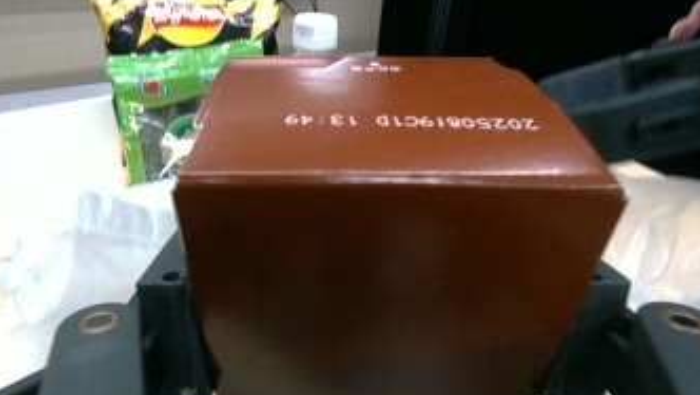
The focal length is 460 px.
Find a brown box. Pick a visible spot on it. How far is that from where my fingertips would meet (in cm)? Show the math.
Where the fingertips would meet: pixel (361, 231), depth ≈ 11.4 cm
Brown box: pixel (393, 254), depth ≈ 5.7 cm
Ahead = object depth − fingertip depth = 5.7 − 11.4 = -5.7 cm
Right of the fingertips ≈ -0.1 cm
Down from the fingertips ≈ -0.1 cm
Straight-line distance = √(ahead² + right² + down²) = √((-5.7)² + (-0.1)² + (-0.1)²) = 5.7 cm
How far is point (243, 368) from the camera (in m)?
0.073
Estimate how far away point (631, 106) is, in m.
0.160
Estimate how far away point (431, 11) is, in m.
1.415
